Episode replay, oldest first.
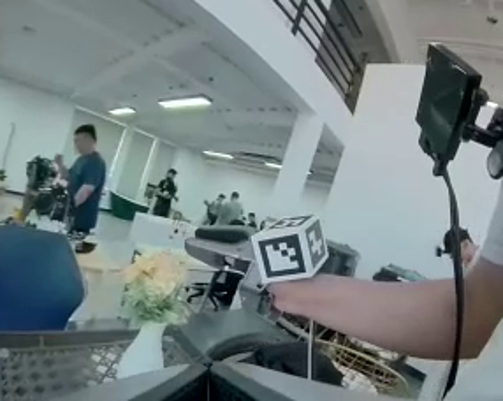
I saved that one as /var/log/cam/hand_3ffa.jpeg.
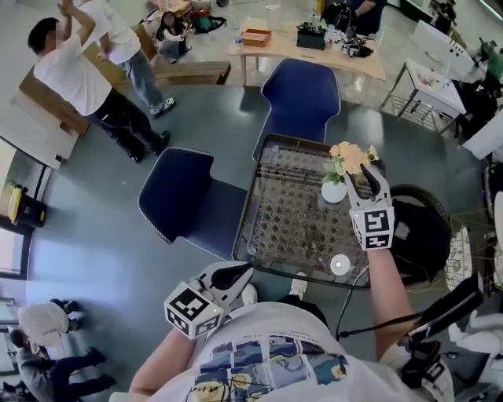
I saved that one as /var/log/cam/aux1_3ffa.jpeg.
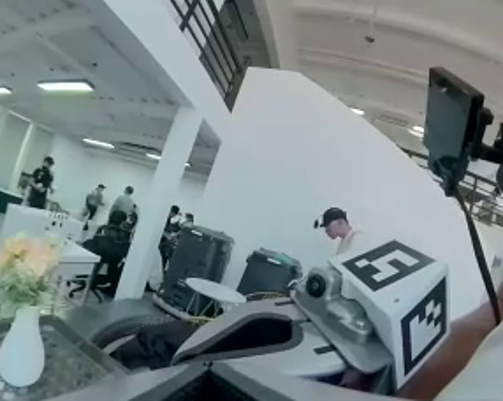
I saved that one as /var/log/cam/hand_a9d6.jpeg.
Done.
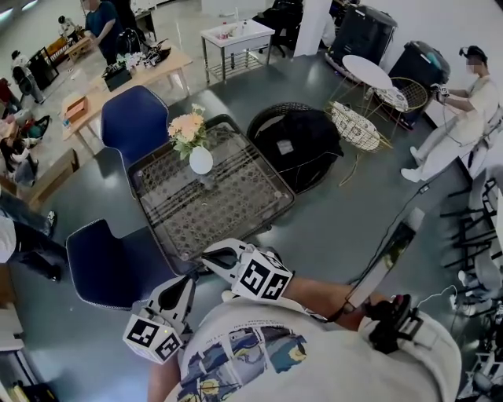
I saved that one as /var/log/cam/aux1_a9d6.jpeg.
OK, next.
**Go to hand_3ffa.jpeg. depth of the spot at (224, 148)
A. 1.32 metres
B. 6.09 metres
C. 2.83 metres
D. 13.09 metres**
B

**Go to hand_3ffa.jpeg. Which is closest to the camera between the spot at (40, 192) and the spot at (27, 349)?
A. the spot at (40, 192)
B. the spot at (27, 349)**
B

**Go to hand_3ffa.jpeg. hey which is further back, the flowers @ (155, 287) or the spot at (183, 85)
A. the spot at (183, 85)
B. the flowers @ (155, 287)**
A

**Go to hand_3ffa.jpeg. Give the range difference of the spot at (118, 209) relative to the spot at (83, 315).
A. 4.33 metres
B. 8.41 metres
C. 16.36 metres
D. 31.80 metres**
A

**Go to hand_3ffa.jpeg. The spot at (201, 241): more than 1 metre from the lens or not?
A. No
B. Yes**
A

